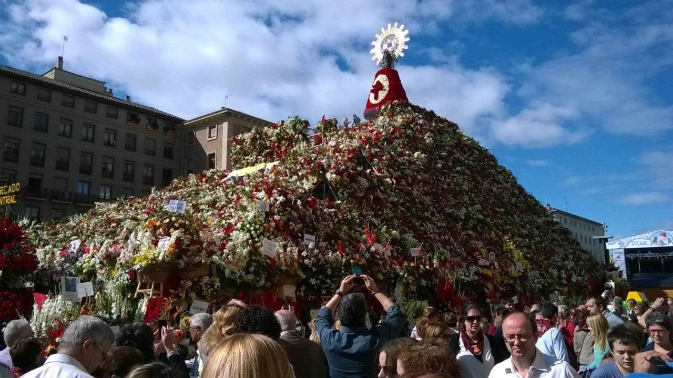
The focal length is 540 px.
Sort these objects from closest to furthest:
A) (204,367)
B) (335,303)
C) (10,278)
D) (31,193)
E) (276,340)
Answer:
(204,367) → (276,340) → (335,303) → (10,278) → (31,193)

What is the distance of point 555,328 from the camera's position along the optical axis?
19.0 ft

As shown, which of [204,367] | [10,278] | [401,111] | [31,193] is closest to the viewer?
[204,367]

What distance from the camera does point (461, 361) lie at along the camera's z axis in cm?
491

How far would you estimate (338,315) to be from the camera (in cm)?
453

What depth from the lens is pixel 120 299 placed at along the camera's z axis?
27.0ft

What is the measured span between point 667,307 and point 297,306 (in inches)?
279

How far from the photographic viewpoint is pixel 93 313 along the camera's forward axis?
24.9ft

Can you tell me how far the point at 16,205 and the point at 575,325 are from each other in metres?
39.9

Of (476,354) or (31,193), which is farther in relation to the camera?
(31,193)

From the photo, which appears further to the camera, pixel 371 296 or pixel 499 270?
pixel 499 270

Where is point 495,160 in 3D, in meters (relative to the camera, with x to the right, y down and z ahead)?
(7.22, -1.29, 24.38)

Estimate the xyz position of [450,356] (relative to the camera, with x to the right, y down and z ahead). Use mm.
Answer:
(612, 897, 2861)

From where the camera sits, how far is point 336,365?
14.4 feet

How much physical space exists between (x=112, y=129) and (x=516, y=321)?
46.8 metres

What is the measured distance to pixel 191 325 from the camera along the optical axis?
17.5 ft

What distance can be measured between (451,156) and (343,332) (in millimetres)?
17730

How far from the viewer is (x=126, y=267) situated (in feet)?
29.6

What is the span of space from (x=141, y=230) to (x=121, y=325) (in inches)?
85.2

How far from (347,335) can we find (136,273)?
18.4 feet

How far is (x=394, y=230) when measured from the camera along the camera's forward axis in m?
14.7

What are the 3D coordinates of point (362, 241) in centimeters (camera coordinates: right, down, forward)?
(63, 126, 1295)
